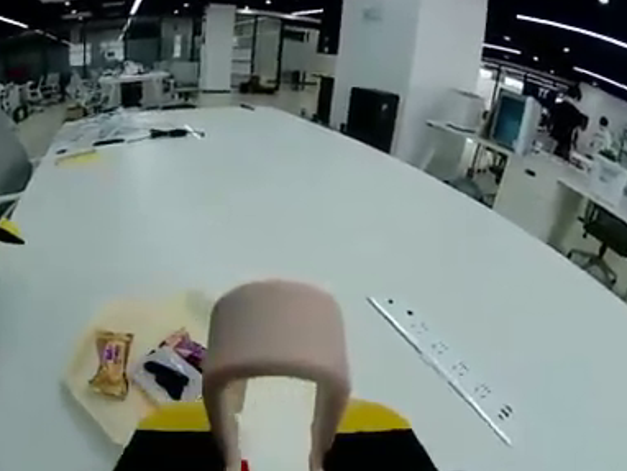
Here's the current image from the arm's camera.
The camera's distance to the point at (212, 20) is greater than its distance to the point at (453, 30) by 2.99 m.
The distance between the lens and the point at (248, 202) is 0.74 m.
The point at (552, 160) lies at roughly 2.14 m from the camera.
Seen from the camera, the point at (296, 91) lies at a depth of 6.10 m.
